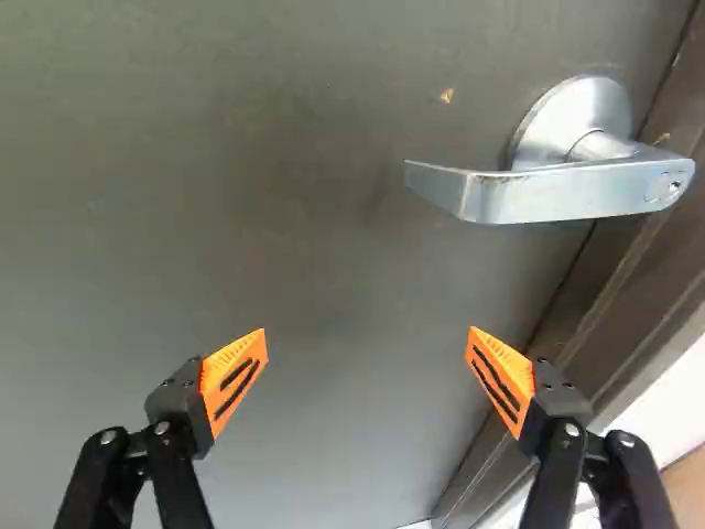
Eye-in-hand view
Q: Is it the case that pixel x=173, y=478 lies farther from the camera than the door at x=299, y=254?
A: No
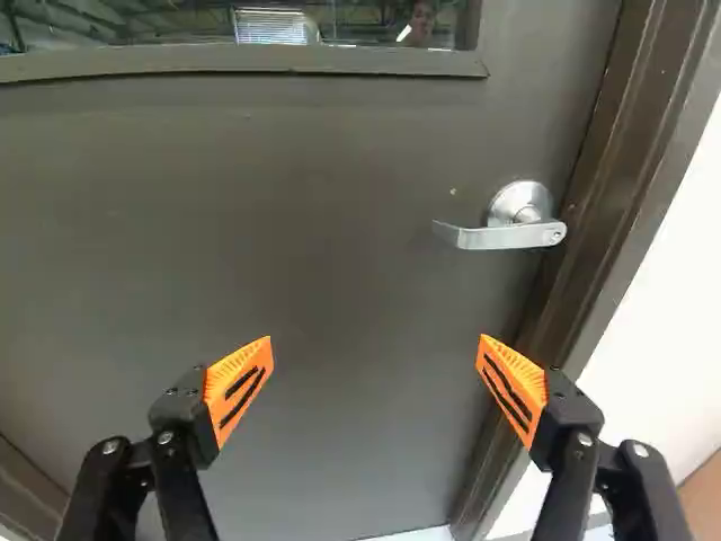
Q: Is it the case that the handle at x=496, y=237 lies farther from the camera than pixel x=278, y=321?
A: No
